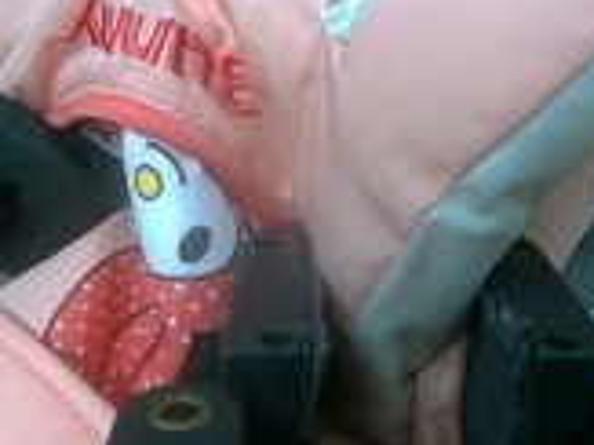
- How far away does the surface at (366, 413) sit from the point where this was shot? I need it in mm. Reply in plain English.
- Looks like 94 millimetres.
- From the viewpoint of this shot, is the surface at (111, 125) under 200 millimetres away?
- yes
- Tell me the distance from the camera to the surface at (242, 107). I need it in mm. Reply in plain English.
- The depth is 96 millimetres.
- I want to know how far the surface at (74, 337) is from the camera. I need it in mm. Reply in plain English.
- Approximately 93 millimetres.
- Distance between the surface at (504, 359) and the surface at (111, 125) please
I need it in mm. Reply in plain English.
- It's about 56 millimetres.
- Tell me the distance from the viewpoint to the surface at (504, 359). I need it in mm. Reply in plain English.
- Depth: 79 millimetres.
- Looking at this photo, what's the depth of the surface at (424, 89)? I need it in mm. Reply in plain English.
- 83 millimetres or so.
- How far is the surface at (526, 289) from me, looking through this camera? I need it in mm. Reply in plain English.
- 85 millimetres, roughly.
